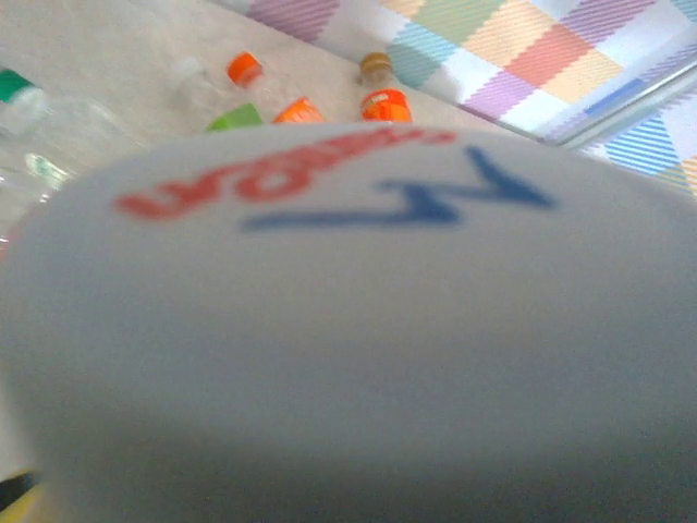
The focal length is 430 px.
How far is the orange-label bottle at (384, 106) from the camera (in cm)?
49.5
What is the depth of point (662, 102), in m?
0.66
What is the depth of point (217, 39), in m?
0.44
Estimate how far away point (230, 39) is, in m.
0.45
